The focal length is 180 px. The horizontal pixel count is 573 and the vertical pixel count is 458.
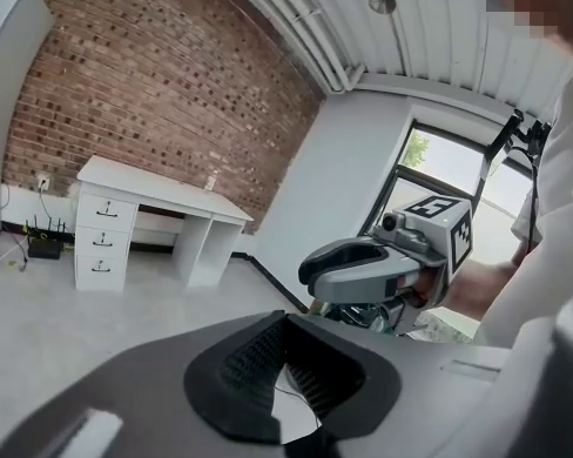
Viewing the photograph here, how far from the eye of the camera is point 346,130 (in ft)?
6.621

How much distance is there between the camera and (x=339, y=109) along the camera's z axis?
2103 mm

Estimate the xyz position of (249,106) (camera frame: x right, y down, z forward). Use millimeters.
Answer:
(-385, -1288, 1621)

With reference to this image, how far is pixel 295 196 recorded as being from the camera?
7.590 feet

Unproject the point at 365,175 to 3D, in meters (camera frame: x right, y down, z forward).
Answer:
(0.885, -0.598, 1.844)

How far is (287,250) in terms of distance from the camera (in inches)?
89.54

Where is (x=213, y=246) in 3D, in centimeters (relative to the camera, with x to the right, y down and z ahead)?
(-73.9, 17.2, 170.5)

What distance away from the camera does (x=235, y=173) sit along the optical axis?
1890 millimetres

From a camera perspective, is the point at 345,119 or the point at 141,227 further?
the point at 345,119

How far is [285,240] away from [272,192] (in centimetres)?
69.4

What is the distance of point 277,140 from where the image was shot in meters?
2.066

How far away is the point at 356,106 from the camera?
197.9 centimetres

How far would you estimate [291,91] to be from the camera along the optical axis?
1845mm

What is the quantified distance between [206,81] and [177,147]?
0.643m

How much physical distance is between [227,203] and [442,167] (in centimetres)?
241.1

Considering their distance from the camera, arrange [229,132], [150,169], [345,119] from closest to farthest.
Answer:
[150,169], [229,132], [345,119]

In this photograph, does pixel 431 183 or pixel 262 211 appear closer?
pixel 431 183

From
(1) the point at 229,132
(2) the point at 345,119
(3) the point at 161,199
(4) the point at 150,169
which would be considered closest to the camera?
(3) the point at 161,199

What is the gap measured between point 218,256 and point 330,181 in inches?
59.81

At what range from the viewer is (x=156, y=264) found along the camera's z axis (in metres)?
1.446

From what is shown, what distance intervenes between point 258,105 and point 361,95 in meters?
1.407

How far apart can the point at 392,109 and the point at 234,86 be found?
181.4 cm
